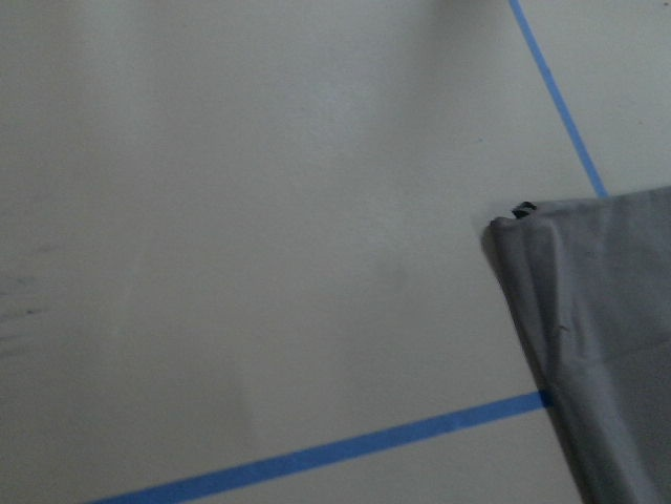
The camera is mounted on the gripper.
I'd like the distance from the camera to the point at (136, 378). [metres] 0.239 m or so.
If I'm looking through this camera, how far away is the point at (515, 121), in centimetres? Around 36.7 cm.
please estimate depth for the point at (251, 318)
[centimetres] Somewhere near 26.4 cm.
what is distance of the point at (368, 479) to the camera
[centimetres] 24.6 cm from the camera.
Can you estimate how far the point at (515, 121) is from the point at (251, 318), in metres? 0.248 m or so.
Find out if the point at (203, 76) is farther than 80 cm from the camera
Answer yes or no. no
